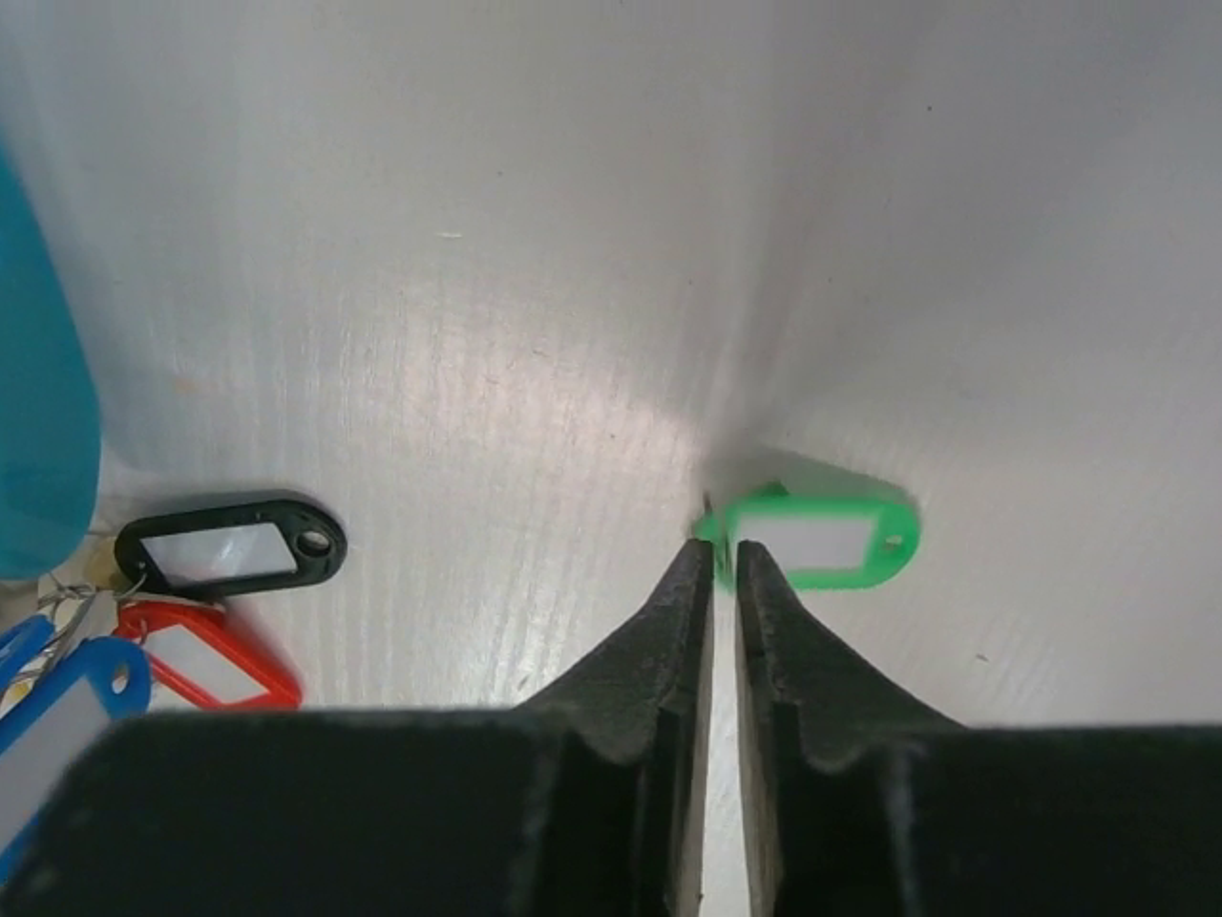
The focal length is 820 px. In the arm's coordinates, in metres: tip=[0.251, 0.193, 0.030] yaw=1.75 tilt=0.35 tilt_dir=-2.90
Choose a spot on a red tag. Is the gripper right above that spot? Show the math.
Red tag: pixel (216, 667)
Going straight down, the gripper lands at: (725, 481)
Gap right in the image ≈ -0.122 m
Gap up in the image ≈ -0.052 m
Image right, in the arm's axes = (cos(yaw), sin(yaw)) = (cos(1.75), sin(1.75)) = (-0.178, 0.984)
Image up, in the arm's axes = (-sin(yaw), cos(yaw)) = (-0.984, -0.178)
Move = gap right * image right + gap up * image up = -0.122 * (-0.178, 0.984) + (-0.052) * (-0.984, -0.178) = (0.073, -0.111) m
Goal = tip + move = (0.251, 0.193) + (0.073, -0.111) = (0.324, 0.082) m
Length of the move = sqrt(0.073^2 + (-0.111)^2) = 0.133 m
Lined up (within 0.02 m)? 0.133 >= 0.02, so no
